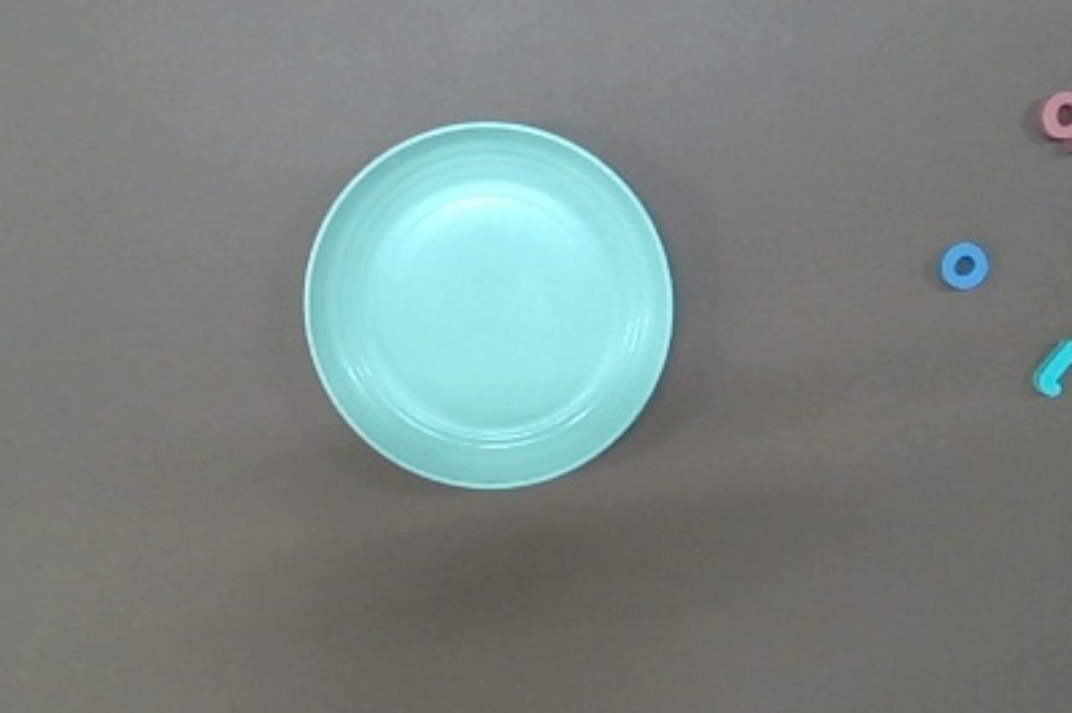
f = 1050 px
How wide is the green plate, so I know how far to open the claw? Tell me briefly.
The green plate: about 19.8 centimeters.

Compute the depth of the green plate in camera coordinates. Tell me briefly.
58.0 centimeters or so.

